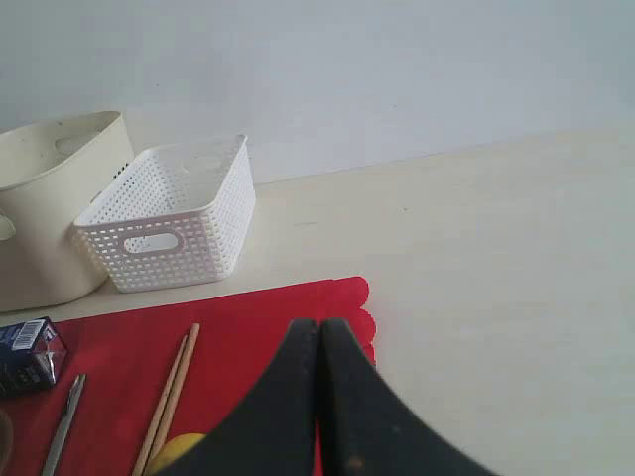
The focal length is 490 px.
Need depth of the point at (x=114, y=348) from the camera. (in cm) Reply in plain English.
In camera coordinates, the point at (x=114, y=348) has a depth of 43.2 cm.

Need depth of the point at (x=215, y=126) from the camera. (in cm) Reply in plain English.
In camera coordinates, the point at (x=215, y=126) has a depth of 66.4 cm.

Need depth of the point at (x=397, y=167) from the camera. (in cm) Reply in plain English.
In camera coordinates, the point at (x=397, y=167) has a depth of 66.3 cm.

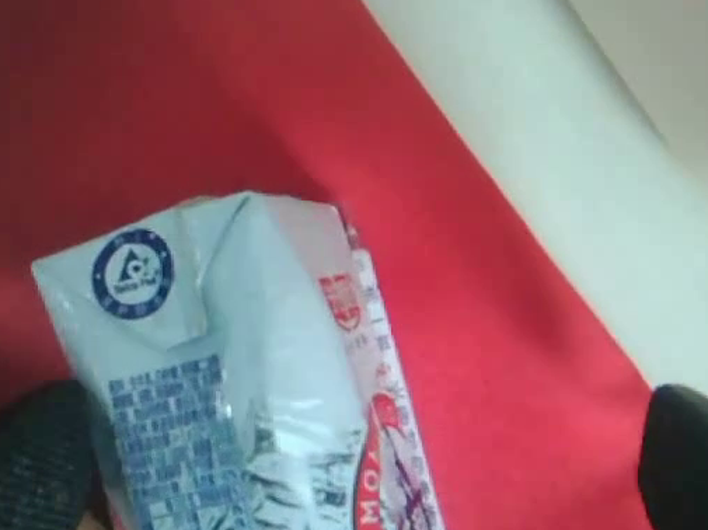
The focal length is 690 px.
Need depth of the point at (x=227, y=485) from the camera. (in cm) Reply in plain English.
In camera coordinates, the point at (x=227, y=485) has a depth of 10.0 cm.

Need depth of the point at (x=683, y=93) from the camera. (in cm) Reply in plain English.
In camera coordinates, the point at (x=683, y=93) has a depth of 13.2 cm.

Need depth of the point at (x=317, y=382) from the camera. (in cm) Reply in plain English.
In camera coordinates, the point at (x=317, y=382) has a depth of 10.3 cm.

